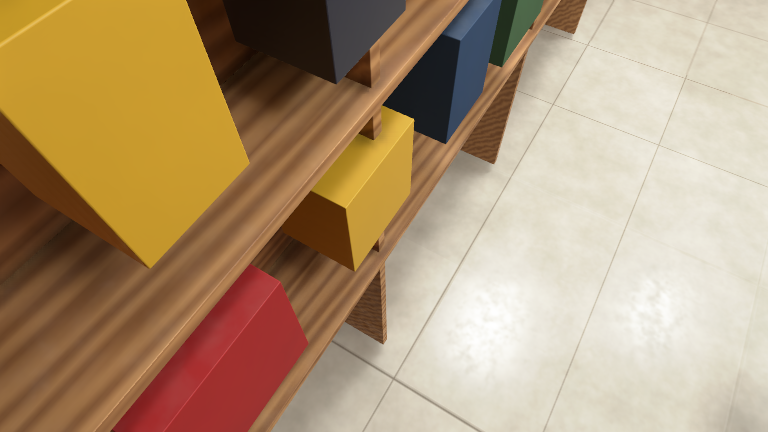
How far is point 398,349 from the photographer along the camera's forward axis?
6.816 feet

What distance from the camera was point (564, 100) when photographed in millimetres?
2840

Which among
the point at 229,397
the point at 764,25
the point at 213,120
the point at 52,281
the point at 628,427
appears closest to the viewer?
the point at 213,120

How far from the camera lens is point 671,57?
118.98 inches

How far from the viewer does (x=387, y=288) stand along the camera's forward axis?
2227mm

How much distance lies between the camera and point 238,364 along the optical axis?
0.742 metres

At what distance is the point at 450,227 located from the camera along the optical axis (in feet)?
7.855

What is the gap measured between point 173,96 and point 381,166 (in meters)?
0.542

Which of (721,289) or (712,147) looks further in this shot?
(712,147)

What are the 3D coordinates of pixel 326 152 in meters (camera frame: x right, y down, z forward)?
(-0.090, -0.099, 0.767)

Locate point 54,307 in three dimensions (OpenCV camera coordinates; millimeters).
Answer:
(-426, 118, 635)

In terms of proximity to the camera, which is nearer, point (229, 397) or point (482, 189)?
point (229, 397)

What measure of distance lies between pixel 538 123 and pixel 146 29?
8.600ft

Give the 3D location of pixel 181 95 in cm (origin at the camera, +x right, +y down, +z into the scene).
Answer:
(-17.9, -10.6, 43.4)

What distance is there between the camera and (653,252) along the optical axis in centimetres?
230.7

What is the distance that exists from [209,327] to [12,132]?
0.427 metres

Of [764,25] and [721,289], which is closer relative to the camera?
[721,289]

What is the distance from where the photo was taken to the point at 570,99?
284.3cm

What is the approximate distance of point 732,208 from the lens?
243.1 cm

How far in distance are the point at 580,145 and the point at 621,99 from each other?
461mm

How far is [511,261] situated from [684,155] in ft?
3.880

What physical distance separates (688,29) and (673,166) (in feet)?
3.920

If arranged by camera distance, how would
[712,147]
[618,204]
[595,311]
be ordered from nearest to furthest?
[595,311]
[618,204]
[712,147]
